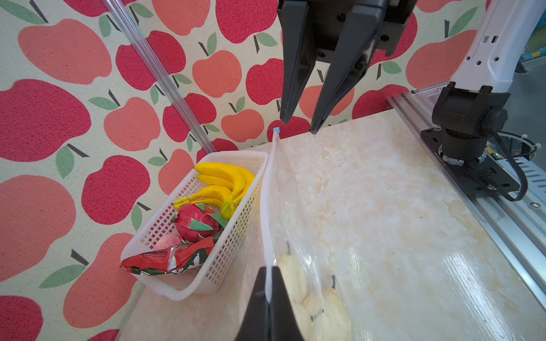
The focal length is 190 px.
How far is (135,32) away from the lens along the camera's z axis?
2.044ft

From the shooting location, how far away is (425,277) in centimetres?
29.3

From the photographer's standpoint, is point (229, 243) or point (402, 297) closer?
point (402, 297)

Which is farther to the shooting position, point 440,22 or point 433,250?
point 440,22

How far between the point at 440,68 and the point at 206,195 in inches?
31.11

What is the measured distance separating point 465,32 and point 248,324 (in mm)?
813

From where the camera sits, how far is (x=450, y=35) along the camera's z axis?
53.0cm

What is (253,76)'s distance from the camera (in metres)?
0.67

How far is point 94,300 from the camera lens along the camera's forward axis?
16.58 inches

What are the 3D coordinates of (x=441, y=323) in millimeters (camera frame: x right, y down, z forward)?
(230, 195, 254)

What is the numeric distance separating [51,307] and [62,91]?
0.43 meters

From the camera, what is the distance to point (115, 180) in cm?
51.5

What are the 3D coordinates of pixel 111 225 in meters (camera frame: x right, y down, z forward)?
(-0.399, 0.139, 0.482)

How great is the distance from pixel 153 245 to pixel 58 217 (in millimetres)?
192

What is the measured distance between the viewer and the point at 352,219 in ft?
1.32

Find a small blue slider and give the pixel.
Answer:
(276, 129)

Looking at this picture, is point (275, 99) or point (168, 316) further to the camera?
point (275, 99)

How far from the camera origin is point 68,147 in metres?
0.44
